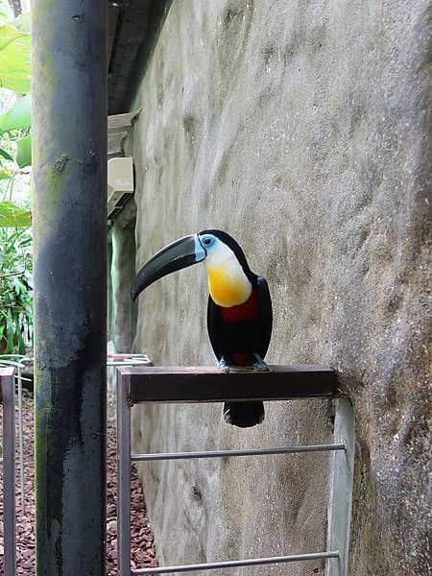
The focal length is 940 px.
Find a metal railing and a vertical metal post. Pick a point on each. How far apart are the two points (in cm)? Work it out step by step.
Metal railing: pixel (238, 391), depth ≈ 158.4 cm
Vertical metal post: pixel (123, 472), depth ≈ 156.6 cm
Difference in the image plane ≈ 23.5 cm
Depth difference = 158.4 − 156.6 = 1.8 cm
Total distance = √(difference in the image plane² + depth difference²) = √(23.5² + 1.8²) = 23.6 cm
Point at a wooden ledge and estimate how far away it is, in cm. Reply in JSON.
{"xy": [226, 384], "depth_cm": 158.2}
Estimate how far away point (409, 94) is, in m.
1.476
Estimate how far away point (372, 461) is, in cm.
158.0
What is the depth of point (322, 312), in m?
1.792
